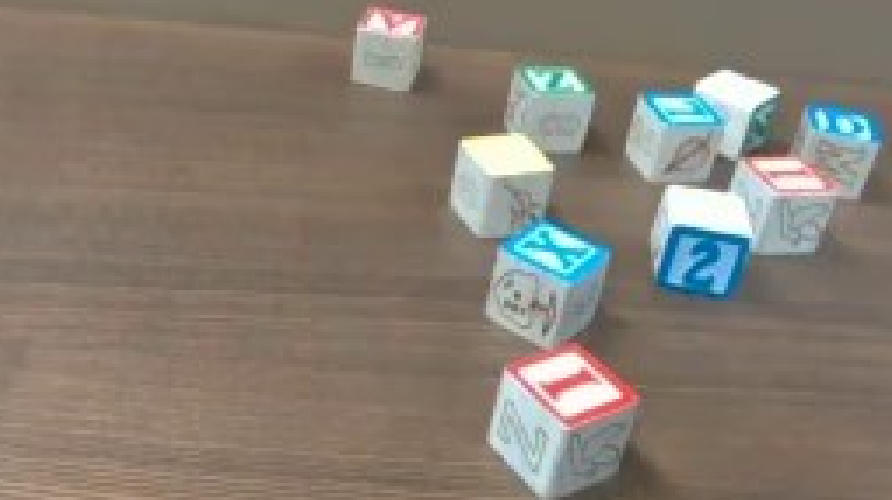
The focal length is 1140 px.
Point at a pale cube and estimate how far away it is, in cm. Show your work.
Location: (564, 417)
Edges: (508, 366), (614, 472)
Apparent span = sqrt((614 - 508)^2 + (472 - 366)^2) = 150 px
Actual span: about 4.6 cm
Distance = focal length * actual span / apparent span = 1140 * 4.6 / 150 = 35.0 cm
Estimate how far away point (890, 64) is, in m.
0.63
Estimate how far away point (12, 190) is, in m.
0.46
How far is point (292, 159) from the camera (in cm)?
49.7
